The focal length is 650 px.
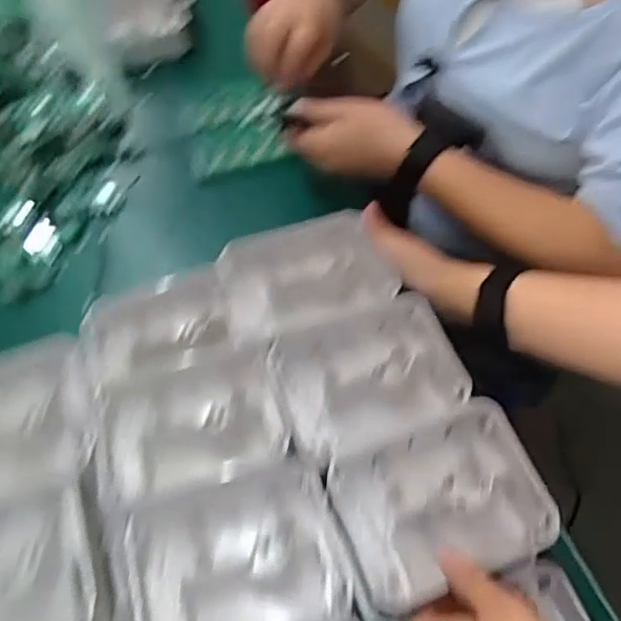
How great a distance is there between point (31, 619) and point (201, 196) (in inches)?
17.14

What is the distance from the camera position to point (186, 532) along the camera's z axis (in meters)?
0.426

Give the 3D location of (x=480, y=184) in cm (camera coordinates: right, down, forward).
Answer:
(15.4, -11.5, 58.5)

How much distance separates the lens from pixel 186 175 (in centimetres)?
68.9

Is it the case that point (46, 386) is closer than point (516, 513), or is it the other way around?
point (516, 513)

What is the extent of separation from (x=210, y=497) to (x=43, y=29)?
771 mm

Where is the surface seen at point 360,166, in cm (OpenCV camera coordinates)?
(4.7, -13.7, 60.9)

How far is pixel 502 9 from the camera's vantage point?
0.603m

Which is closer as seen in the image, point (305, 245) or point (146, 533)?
point (146, 533)

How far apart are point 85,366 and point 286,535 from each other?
20.0 centimetres

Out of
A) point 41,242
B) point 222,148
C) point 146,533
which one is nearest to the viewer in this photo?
point 146,533

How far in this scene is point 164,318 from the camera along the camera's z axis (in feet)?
1.838

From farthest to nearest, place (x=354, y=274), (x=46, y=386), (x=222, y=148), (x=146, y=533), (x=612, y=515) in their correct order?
(x=612, y=515) > (x=222, y=148) > (x=354, y=274) > (x=46, y=386) > (x=146, y=533)

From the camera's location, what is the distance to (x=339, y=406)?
0.505 metres

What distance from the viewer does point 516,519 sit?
42.8cm

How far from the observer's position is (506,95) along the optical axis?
1.947 ft

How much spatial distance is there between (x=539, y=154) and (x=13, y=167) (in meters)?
0.520

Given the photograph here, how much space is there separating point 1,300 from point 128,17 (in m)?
0.435

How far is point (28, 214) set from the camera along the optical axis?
2.040 ft

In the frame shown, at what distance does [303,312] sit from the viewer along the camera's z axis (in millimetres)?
523

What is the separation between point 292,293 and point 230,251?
0.204 ft

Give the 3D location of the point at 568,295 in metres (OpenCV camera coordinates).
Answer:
(0.174, -0.011, 0.442)

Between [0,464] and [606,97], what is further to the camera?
[606,97]
